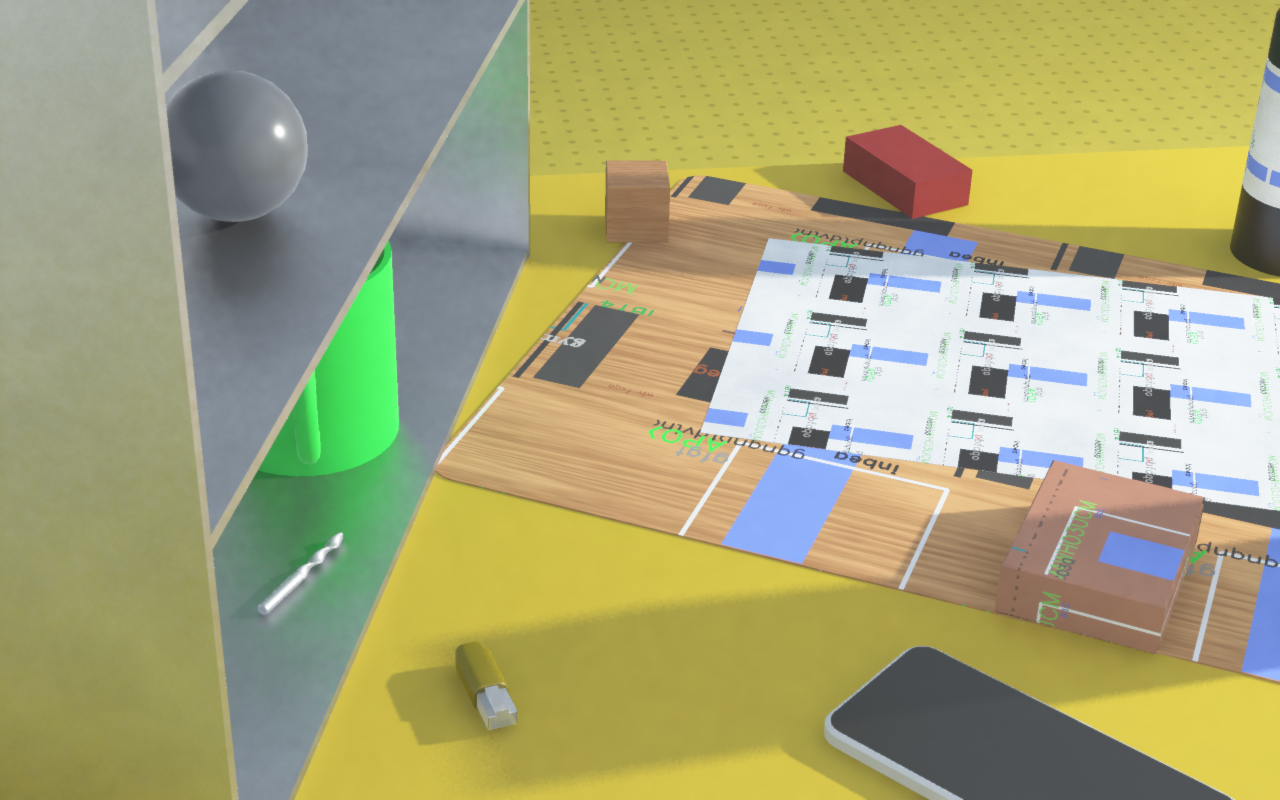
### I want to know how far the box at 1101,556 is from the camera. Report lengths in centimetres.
84.4

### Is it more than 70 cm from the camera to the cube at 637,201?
Yes

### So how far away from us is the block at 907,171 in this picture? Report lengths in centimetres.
116.7

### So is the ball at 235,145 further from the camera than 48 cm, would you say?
Yes

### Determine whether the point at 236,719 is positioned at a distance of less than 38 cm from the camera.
No

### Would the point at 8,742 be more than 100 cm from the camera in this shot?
No

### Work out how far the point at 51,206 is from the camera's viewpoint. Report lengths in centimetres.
55.8

